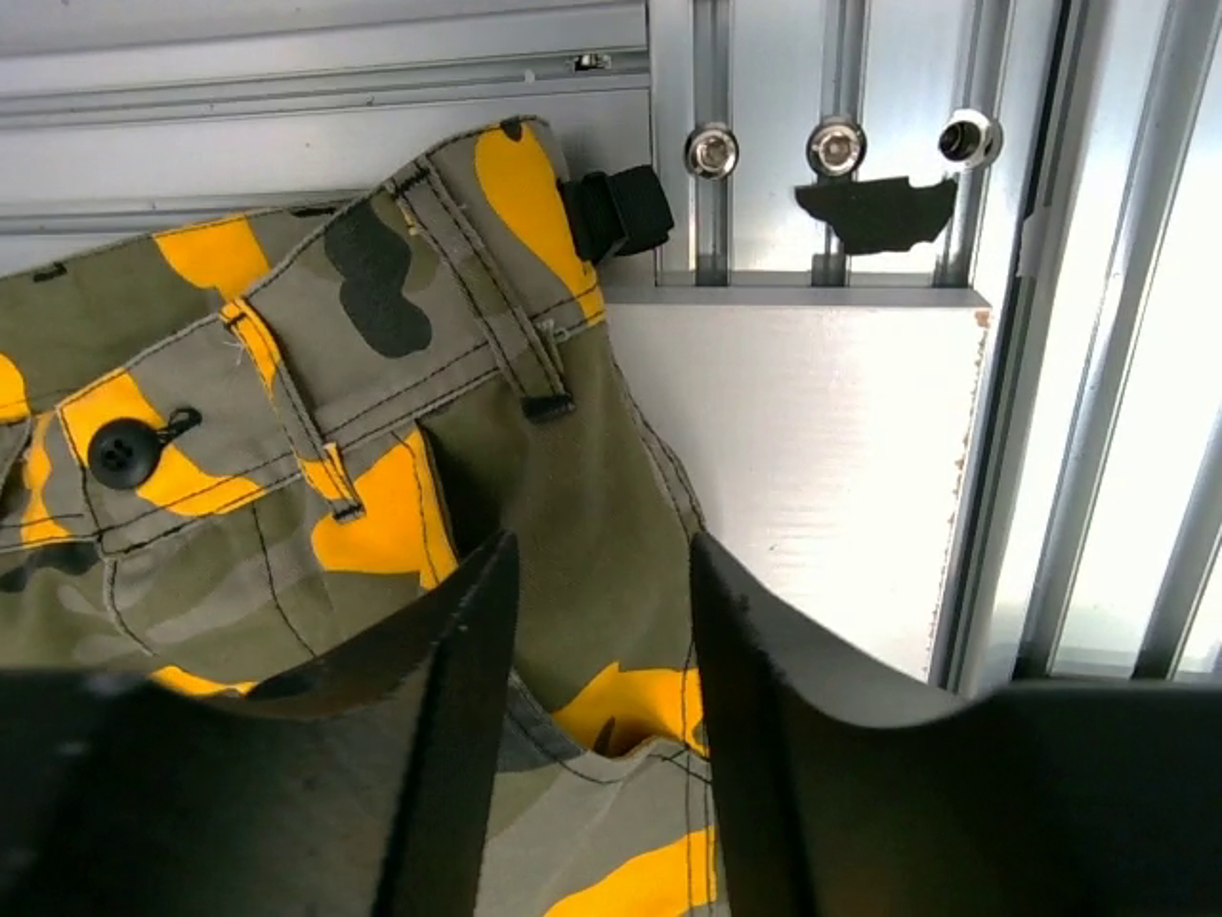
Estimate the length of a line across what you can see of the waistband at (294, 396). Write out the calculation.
True size ≈ 8.0 cm
Edges: (238, 217), (328, 503)
Size in pixels = √((328 − 238)² + (503 − 217)²) = 300 px
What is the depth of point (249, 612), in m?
0.196
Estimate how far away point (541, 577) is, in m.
0.179
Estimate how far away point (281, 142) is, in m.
0.204
